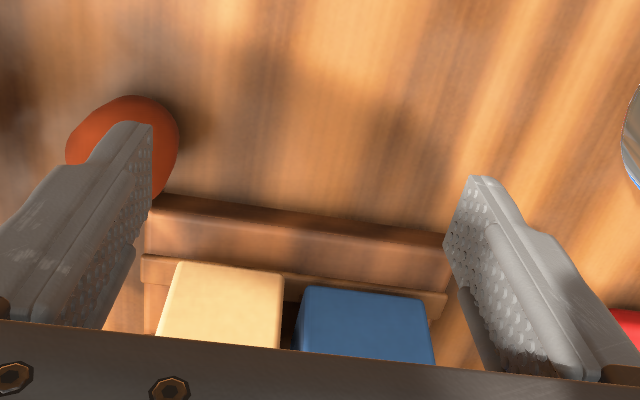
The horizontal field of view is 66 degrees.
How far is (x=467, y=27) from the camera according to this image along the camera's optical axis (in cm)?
18.6

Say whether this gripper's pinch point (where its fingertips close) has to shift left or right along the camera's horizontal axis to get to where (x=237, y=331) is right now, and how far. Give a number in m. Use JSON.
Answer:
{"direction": "left", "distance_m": 0.028}

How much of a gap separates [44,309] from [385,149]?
0.156 m

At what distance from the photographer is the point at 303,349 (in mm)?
193

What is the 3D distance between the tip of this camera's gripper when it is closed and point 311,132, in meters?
0.059

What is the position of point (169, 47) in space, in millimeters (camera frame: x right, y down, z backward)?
(-57, -58, -188)

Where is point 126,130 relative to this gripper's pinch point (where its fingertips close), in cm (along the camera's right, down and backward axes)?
(-4.9, -1.5, 2.1)

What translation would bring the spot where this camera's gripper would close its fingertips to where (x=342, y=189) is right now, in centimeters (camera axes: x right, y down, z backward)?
(1.3, -0.1, -6.9)

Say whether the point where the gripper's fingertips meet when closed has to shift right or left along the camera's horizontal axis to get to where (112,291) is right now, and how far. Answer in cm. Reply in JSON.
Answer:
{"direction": "left", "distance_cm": 4.5}

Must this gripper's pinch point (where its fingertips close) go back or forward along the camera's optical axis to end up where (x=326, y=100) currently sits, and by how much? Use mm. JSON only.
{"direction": "forward", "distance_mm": 47}

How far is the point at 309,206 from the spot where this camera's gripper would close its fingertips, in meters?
0.073

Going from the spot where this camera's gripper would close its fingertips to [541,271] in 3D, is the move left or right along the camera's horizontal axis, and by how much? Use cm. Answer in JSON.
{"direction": "right", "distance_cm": 5.4}

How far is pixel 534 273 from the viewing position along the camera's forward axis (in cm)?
11.2

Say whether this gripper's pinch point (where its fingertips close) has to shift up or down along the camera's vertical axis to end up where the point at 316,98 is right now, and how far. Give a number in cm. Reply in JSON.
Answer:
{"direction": "up", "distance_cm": 3.8}

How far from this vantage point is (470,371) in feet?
0.229

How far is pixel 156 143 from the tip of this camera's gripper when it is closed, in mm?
60

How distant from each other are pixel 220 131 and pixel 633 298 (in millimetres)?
229

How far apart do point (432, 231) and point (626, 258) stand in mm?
102

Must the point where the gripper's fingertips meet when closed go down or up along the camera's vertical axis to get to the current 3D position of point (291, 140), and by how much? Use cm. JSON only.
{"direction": "up", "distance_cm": 2.2}

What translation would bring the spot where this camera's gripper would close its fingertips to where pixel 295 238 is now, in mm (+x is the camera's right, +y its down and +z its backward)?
(-7, 20, -60)
